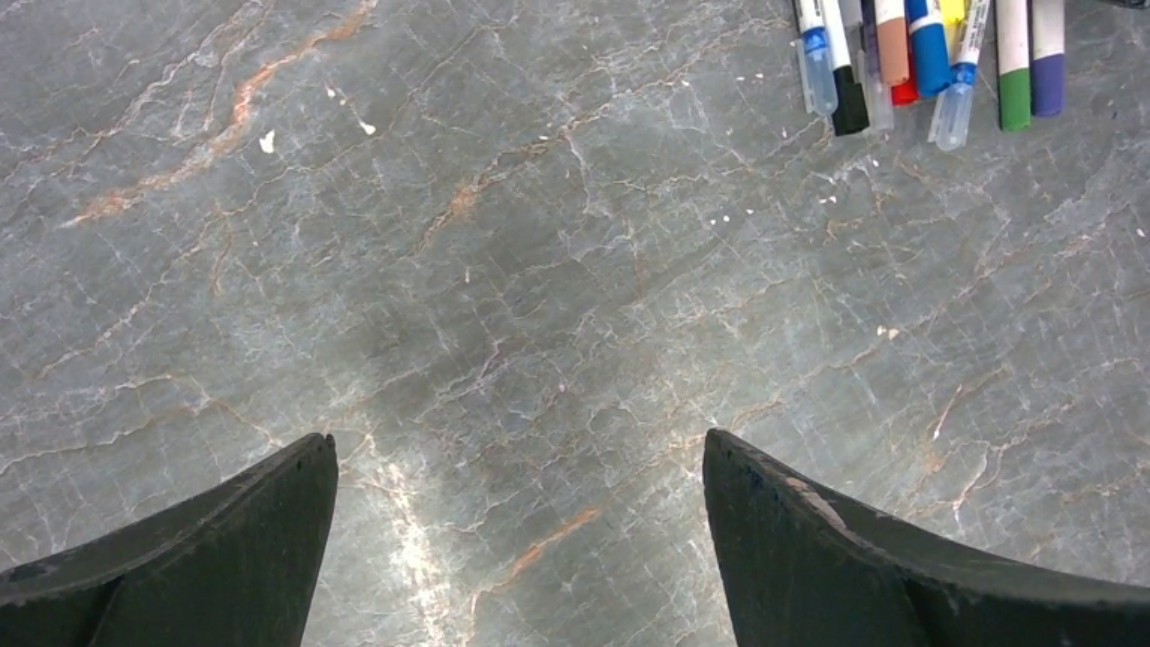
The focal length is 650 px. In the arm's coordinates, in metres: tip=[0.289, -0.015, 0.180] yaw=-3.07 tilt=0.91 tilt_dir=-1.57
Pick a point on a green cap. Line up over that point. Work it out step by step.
Green cap: at (1015, 81)
Spot straight below the gripper: (490, 408)
Error right in the image ≈ 0.282 m
Error up in the image ≈ 0.170 m
Image right, in the arm's axes = (cos(yaw), sin(yaw)) = (cos(-3.07), sin(-3.07)) = (-0.997, -0.072)
Image up, in the arm's axes = (-sin(yaw), cos(yaw)) = (0.072, -0.997)
Move = error right * image right + error up * image up = 0.282 * (-0.997, -0.072) + 0.170 * (0.072, -0.997) = (-0.269, -0.190) m
Target = tip + move = (0.289, -0.015) + (-0.269, -0.190) = (0.020, -0.205) m
Length of the move = sqrt((-0.269)^2 + (-0.190)^2) = 0.329 m
Lined up before the move (within 0.02 m)? 0.329 >= 0.02, so no
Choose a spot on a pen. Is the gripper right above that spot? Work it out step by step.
Pen: at (1054, 81)
Spot straight below the gripper: (490, 408)
Error right in the image ≈ 0.305 m
Error up in the image ≈ 0.172 m
Image right, in the arm's axes = (cos(yaw), sin(yaw)) = (cos(-3.07), sin(-3.07)) = (-0.997, -0.072)
Image up, in the arm's axes = (-sin(yaw), cos(yaw)) = (0.072, -0.997)
Move = error right * image right + error up * image up = 0.305 * (-0.997, -0.072) + 0.172 * (0.072, -0.997) = (-0.292, -0.193) m
Target = tip + move = (0.289, -0.015) + (-0.292, -0.193) = (-0.003, -0.208) m
Length of the move = sqrt((-0.292)^2 + (-0.193)^2) = 0.350 m
Lined up (within 0.02 m)? 0.350 >= 0.02, so no
